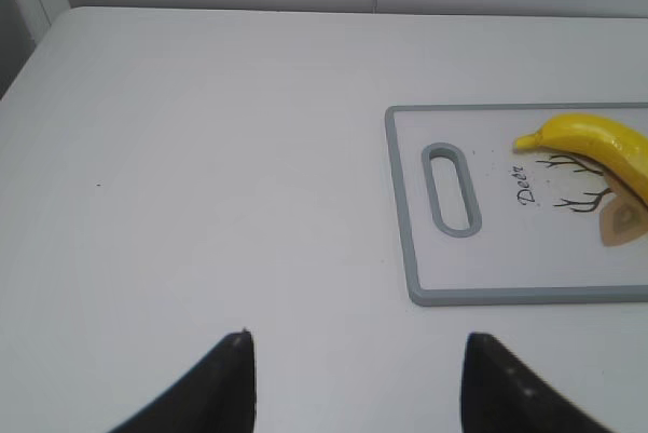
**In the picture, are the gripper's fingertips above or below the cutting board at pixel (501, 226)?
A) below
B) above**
A

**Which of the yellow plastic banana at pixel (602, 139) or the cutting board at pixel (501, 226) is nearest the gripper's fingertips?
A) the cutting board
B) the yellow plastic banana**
A

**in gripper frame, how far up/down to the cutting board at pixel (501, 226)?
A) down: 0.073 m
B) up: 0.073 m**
A

